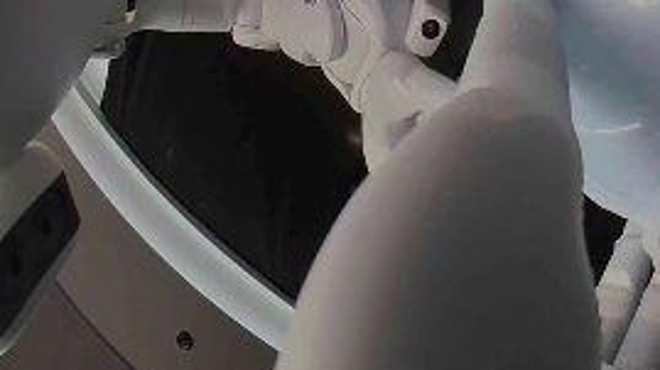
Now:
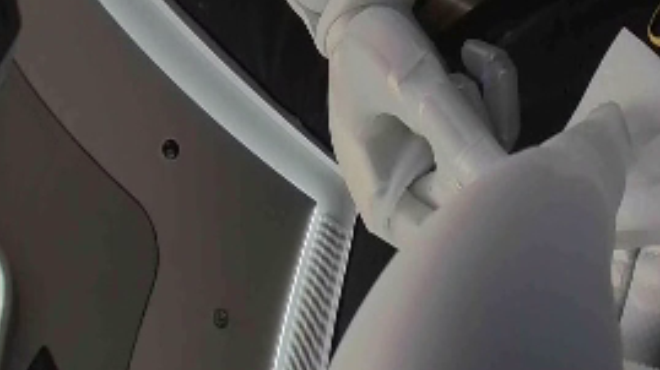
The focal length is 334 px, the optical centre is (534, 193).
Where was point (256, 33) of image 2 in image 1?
[258, 229]
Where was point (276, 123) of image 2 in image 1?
[283, 313]
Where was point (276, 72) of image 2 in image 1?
[279, 264]
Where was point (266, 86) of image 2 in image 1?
[271, 279]
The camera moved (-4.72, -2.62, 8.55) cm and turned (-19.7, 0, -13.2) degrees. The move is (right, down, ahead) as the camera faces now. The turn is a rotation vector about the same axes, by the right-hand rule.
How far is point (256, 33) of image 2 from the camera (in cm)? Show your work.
In image 1: (258, 229)
Lens distortion: too large to triangulate
Depth by eye: about 97.6 cm
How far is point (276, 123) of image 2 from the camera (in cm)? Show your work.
In image 1: (283, 313)
Lens distortion: too large to triangulate
Depth by eye: about 121.3 cm
